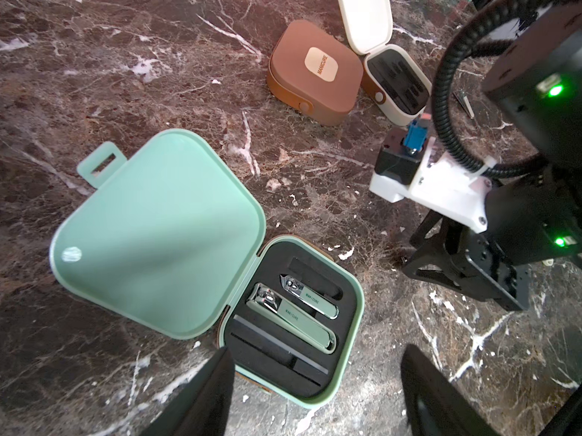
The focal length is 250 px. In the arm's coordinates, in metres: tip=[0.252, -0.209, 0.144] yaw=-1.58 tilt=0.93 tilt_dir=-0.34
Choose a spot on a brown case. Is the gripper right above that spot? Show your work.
Brown case: pixel (312, 74)
Going straight down, the gripper lands at: (256, 342)
Offset right in the picture ≈ 0.037 m
Offset up in the picture ≈ 0.262 m
Picture right, in the arm's axes = (cos(yaw), sin(yaw)) = (cos(-1.58), sin(-1.58)) = (-0.009, -1.000)
Picture up, in the arm's axes = (-sin(yaw), cos(yaw)) = (1.000, -0.009)
Move = offset right * picture right + offset up * picture up = 0.037 * (-0.009, -1.000) + 0.262 * (1.000, -0.009) = (0.262, -0.039) m
Target = tip + move = (0.252, -0.209) + (0.262, -0.039) = (0.514, -0.248) m
Length of the move = sqrt(0.262^2 + (-0.039)^2) = 0.265 m
Lined up (within 0.02 m)? 0.265 >= 0.02, so no
